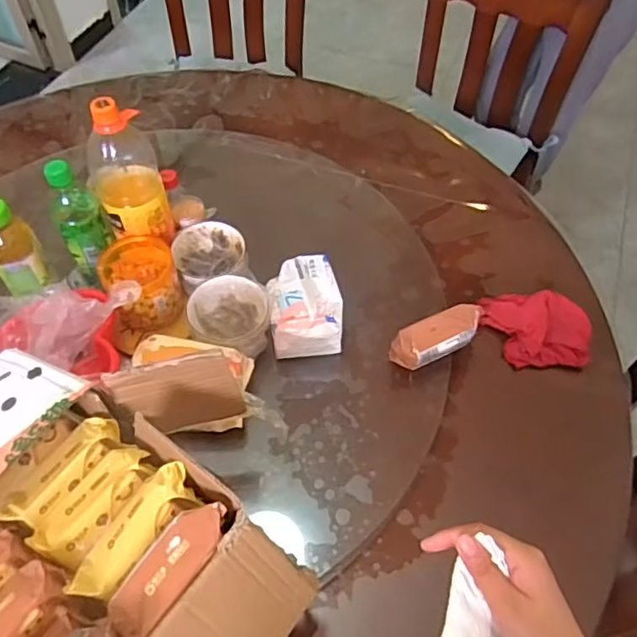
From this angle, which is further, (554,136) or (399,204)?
(554,136)

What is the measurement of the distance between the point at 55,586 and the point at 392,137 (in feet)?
3.113

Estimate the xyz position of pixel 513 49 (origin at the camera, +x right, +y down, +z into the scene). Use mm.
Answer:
(505, -697, 1534)

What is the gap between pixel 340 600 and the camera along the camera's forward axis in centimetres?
68.1

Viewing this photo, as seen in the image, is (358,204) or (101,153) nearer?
(101,153)

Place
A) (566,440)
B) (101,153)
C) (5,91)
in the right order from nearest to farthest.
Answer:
(101,153)
(566,440)
(5,91)

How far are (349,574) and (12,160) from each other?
0.960m

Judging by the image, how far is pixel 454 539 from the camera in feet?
1.401

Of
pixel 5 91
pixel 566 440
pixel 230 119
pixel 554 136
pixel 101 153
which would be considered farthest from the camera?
pixel 5 91

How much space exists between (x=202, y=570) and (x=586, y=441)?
56.6 centimetres

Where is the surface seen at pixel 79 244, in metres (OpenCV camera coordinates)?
(-0.330, -0.102, 0.818)

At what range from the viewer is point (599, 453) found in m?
0.808

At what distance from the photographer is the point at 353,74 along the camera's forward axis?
2574 millimetres

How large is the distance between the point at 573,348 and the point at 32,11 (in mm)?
2418

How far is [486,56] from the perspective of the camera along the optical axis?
155.7 cm

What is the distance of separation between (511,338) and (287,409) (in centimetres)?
34.3

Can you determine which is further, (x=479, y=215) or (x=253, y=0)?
(x=253, y=0)

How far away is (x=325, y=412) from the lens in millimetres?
814

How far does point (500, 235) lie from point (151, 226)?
1.878ft

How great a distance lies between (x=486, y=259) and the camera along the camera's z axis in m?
0.968

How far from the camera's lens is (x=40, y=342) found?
2.524ft

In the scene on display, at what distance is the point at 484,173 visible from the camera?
1.125 meters

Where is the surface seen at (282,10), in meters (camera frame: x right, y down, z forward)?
(-0.099, -0.856, 1.647)
